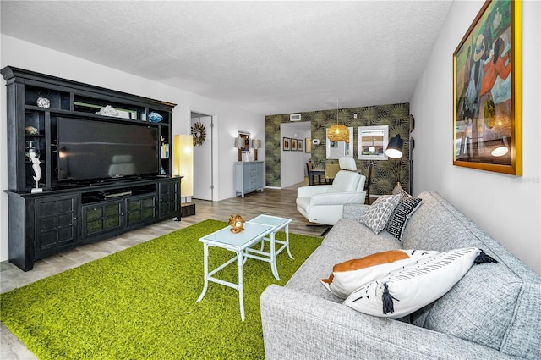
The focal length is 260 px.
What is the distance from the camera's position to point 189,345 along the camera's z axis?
1.51 metres

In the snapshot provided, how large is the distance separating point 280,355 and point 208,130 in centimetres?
604

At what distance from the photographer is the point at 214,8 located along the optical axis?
235 centimetres

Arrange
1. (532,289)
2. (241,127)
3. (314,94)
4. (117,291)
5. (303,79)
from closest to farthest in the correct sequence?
(532,289) < (117,291) < (303,79) < (314,94) < (241,127)

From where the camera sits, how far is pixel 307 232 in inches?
148

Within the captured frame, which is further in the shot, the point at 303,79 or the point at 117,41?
the point at 303,79

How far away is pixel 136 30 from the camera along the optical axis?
2.75 m

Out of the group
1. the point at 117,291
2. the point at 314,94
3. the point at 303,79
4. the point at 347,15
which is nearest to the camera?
the point at 117,291

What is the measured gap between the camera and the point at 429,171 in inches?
132

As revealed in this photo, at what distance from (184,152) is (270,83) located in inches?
81.5

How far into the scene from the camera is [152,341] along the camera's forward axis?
154cm

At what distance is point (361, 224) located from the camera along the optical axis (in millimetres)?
2561

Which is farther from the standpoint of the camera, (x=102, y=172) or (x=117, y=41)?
(x=102, y=172)

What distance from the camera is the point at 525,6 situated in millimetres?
1076

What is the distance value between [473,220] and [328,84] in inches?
150

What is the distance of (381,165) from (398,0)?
210 inches

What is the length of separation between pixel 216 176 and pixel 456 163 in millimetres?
5295

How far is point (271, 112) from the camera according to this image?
7996 millimetres

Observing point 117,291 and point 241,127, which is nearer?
point 117,291

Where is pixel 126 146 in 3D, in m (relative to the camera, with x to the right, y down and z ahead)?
(-2.15, -0.50, 3.81)

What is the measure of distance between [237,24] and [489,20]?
6.92ft

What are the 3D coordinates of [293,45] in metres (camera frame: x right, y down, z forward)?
(0.28, -1.65, 3.13)

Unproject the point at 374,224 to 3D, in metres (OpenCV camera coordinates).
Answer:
(0.96, 0.41, 2.37)
